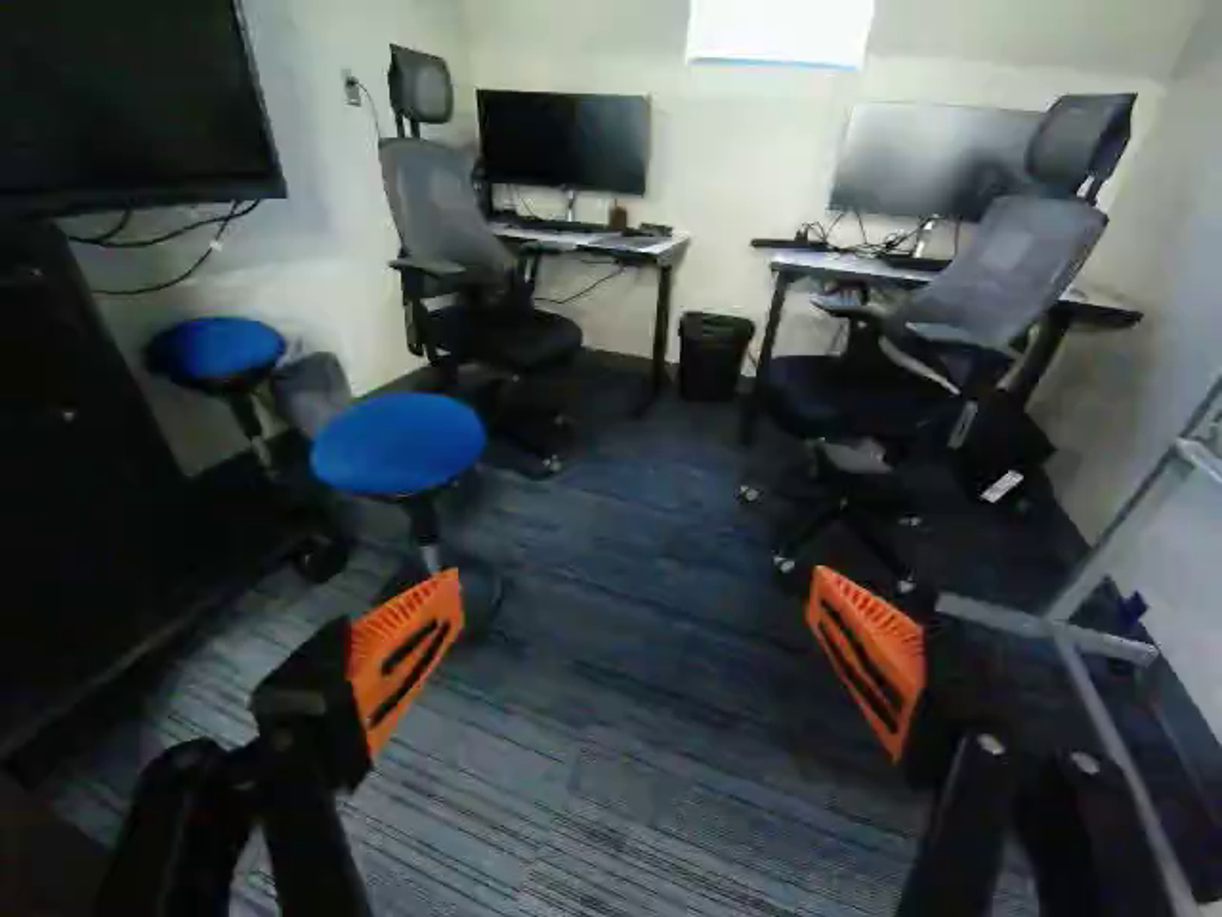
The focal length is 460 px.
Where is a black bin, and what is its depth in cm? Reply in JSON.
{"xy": [715, 354], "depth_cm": 233.4}
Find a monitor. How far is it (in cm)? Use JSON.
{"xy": [564, 140], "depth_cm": 208.0}
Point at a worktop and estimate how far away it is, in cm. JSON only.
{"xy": [602, 243], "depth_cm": 197.9}
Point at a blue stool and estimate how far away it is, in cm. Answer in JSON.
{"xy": [396, 446], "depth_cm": 89.5}
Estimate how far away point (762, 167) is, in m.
2.061
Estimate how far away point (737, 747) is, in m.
0.994
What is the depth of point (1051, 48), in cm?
156.0
